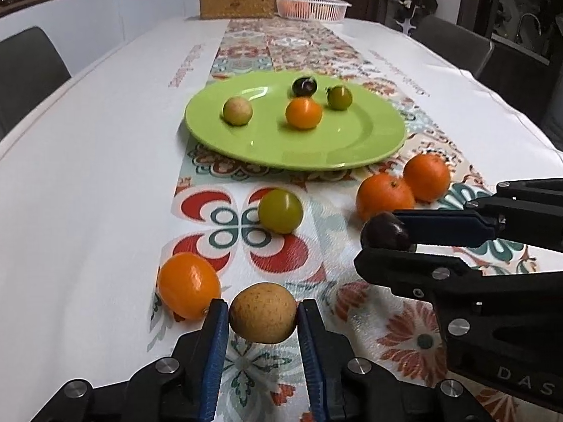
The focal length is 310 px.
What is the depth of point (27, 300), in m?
0.16
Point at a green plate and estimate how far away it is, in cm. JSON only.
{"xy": [367, 144], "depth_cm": 25.8}
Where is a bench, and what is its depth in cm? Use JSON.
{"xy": [29, 240], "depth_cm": 19.6}
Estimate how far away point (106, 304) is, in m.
0.16
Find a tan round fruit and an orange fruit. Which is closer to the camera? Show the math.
Tan round fruit: at (262, 313), depth ≈ 11.3 cm
Orange fruit: at (189, 285), depth ≈ 14.4 cm
Comparison: 11.3 < 14.4
Closer: tan round fruit
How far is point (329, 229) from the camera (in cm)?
20.7
